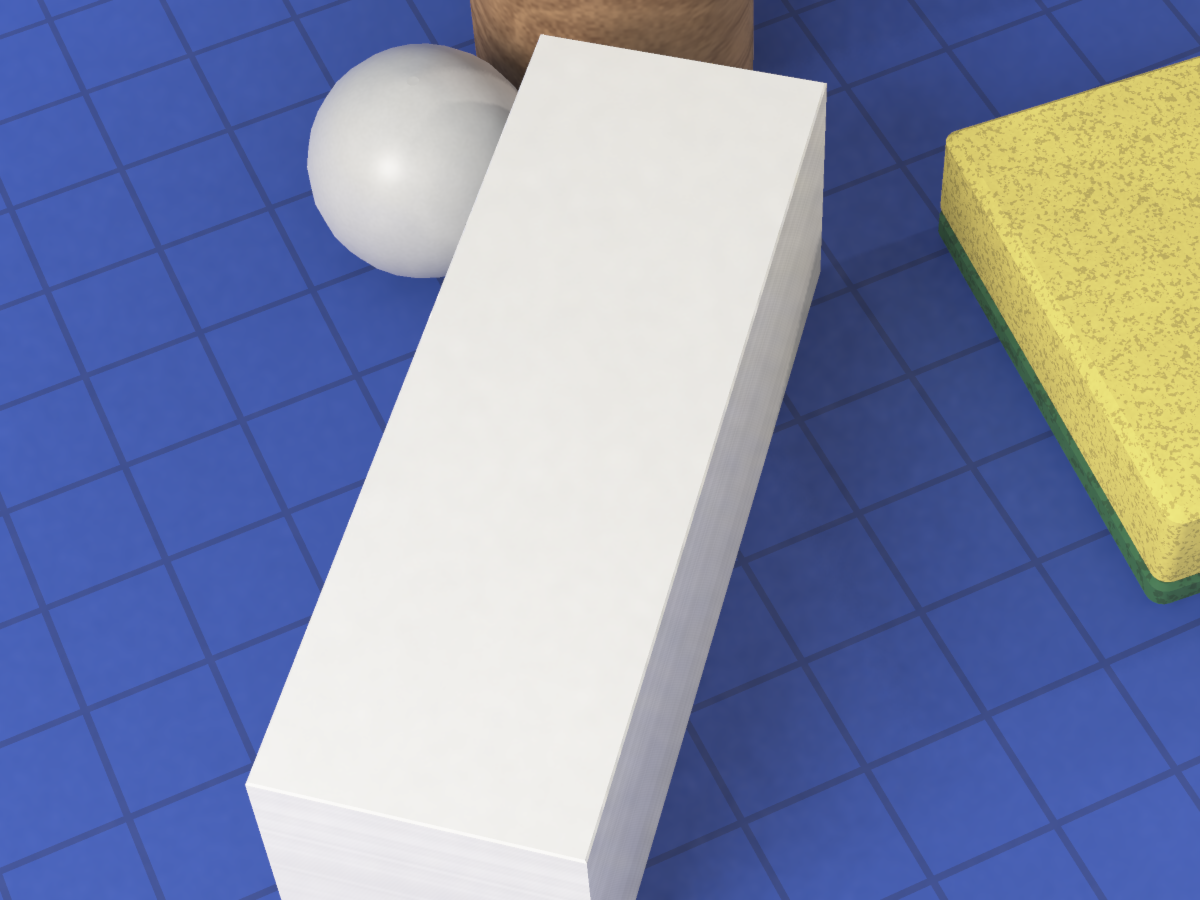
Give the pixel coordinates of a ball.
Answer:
(407, 154)

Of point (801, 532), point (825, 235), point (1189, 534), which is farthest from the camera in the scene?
point (825, 235)

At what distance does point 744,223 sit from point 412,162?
66 millimetres

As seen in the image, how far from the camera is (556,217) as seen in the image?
45.0 centimetres

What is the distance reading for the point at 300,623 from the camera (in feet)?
1.533

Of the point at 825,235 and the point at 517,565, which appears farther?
the point at 825,235

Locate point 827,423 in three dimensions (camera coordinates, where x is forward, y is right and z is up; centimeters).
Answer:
(48.7, 4.1, 0.5)

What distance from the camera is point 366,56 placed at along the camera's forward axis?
54.4 centimetres

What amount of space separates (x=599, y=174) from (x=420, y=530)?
0.076 m

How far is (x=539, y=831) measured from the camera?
0.384 m

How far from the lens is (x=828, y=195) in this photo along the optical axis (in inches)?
20.38

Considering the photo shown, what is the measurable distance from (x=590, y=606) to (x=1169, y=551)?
0.343 feet

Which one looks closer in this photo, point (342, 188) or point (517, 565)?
point (517, 565)

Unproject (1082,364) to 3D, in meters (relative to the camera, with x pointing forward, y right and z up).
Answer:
(0.459, 0.082, 0.014)

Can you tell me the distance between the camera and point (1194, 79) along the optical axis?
0.493 meters

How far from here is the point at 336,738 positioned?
0.394 metres

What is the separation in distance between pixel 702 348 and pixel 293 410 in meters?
0.095

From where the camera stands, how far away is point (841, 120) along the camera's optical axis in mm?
529
